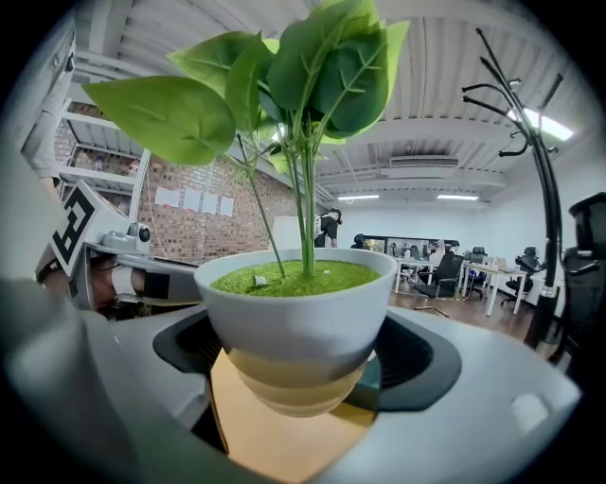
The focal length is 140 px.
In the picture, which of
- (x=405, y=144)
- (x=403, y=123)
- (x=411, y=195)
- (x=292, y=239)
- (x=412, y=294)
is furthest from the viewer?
(x=411, y=195)

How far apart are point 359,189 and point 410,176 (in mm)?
2143

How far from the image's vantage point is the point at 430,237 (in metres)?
3.644

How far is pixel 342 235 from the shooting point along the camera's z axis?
5.124m

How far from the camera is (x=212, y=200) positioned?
1.881 m

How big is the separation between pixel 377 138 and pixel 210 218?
8.969 ft

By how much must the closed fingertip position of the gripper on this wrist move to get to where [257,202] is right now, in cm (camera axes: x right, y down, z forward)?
(-82.5, -71.3, 249.3)

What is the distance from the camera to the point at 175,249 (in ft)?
4.881

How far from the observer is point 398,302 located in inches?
86.75

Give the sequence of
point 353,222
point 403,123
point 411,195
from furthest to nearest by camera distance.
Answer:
point 353,222
point 411,195
point 403,123

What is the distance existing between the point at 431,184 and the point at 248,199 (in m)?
4.736

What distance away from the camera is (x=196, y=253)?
1.732 meters

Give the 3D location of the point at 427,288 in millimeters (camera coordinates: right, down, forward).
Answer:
(1801, 730, 1610)

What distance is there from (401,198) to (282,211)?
146.74 inches

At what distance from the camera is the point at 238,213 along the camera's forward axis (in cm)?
228.3

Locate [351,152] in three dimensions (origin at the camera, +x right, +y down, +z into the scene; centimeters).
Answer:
(103.7, -176.3, 263.6)

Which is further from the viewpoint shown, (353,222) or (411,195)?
(353,222)

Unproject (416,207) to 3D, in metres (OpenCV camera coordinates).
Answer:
(3.682, -0.979, 3.870)

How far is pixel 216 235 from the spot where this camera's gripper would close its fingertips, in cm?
226.1

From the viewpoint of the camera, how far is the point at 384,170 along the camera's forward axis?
256.1cm

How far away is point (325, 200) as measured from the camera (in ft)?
16.610

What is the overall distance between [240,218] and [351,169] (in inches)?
92.34

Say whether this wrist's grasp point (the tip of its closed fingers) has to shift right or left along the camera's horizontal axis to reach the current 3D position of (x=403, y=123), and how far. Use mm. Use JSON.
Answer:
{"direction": "right", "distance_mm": 1473}

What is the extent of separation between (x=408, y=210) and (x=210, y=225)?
17.320ft

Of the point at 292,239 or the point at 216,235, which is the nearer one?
the point at 292,239

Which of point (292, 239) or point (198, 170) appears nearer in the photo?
point (292, 239)

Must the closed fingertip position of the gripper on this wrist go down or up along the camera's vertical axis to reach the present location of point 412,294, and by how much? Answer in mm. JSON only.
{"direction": "down", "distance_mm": 1169}
